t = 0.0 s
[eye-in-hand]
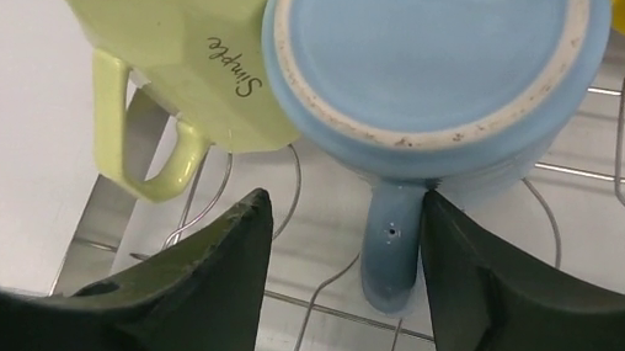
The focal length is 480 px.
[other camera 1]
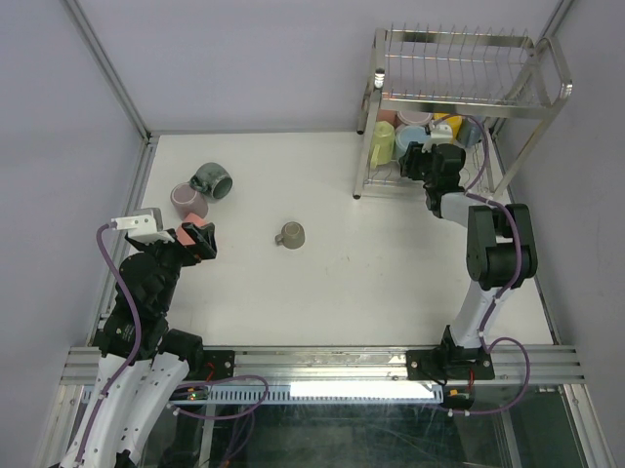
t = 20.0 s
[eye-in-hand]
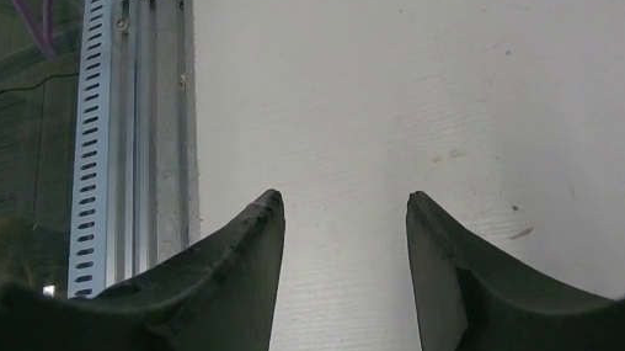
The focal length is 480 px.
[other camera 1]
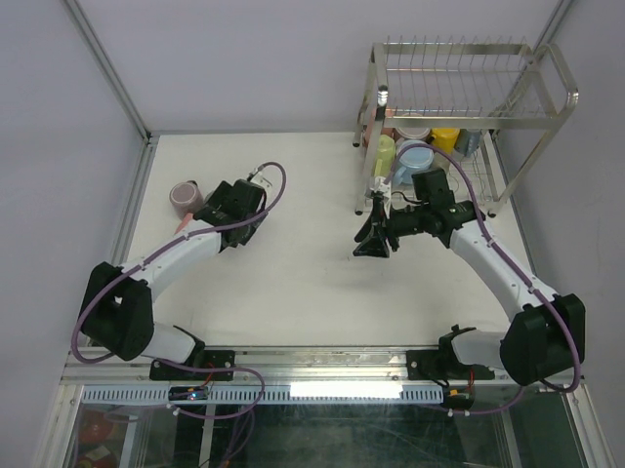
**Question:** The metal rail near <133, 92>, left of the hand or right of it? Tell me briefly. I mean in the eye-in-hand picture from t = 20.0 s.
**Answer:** Looks like left.

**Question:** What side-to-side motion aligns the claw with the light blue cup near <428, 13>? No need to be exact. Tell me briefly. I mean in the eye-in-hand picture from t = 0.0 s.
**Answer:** Just about 1 inch right.

